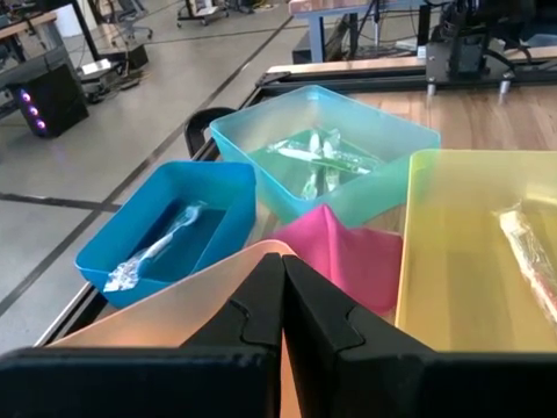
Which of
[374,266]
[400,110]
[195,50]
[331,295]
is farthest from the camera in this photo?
[195,50]

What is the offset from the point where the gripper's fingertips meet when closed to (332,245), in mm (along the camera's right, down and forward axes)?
(44, 12, 218)

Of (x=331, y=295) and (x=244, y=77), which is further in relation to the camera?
(x=244, y=77)

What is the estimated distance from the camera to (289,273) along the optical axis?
90 millimetres

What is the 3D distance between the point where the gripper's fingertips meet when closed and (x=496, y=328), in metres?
0.265

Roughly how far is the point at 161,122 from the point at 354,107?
9.216ft

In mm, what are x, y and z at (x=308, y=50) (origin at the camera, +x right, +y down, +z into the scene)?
(161, -883, 2111)

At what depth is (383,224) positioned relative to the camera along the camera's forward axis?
41.5 centimetres

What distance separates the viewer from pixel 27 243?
1942 mm

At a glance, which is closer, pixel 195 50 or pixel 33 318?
pixel 33 318

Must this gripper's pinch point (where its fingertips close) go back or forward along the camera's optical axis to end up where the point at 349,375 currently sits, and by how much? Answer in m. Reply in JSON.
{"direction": "back", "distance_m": 0.054}

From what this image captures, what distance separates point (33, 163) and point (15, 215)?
0.780 metres

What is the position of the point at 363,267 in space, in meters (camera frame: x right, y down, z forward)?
(0.073, 0.051, 0.330)

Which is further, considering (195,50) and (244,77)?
(195,50)

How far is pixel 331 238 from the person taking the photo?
13.10 inches

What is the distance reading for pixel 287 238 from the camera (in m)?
0.360

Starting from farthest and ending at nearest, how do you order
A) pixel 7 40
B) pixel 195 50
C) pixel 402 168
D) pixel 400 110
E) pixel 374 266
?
pixel 195 50 > pixel 7 40 > pixel 400 110 > pixel 402 168 > pixel 374 266

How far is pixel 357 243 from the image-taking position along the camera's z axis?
0.340 m

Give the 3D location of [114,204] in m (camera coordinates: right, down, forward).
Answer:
(-0.967, -0.024, 2.141)

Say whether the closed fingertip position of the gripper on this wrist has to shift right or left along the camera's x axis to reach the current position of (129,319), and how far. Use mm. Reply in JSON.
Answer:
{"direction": "left", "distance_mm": 118}

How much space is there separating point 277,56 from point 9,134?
276.9 cm

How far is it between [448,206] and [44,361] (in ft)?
1.441

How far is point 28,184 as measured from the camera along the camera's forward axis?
2531mm

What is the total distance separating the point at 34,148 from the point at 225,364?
3691mm

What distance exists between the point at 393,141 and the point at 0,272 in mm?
2047

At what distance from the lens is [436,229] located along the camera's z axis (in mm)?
399

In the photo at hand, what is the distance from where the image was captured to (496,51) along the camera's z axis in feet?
2.127
